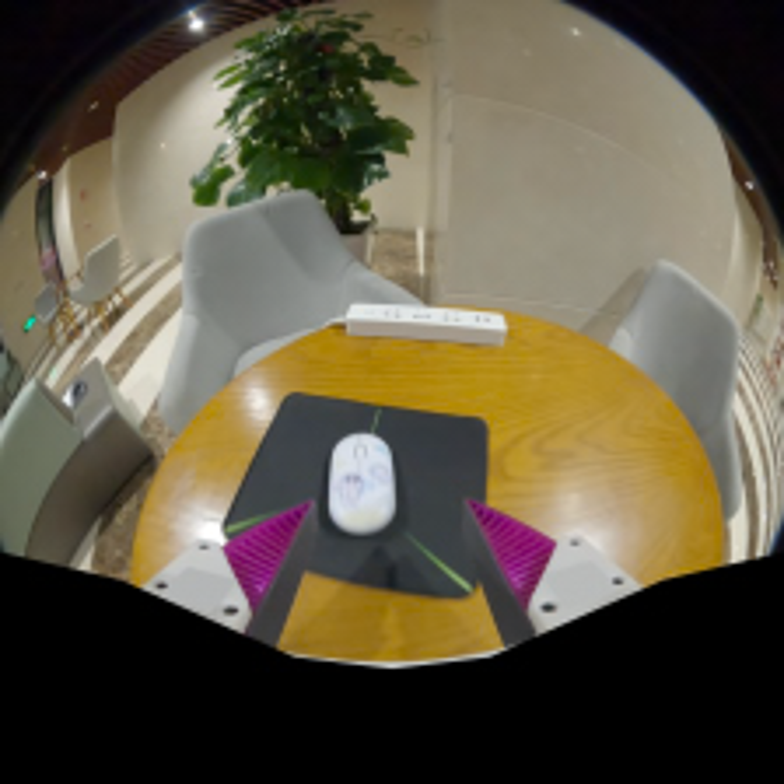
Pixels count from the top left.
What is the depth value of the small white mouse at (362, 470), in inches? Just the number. 10.7
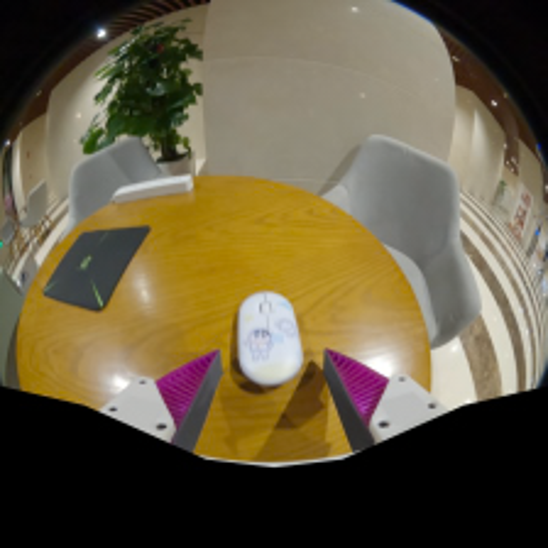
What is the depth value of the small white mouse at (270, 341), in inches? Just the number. 7.5
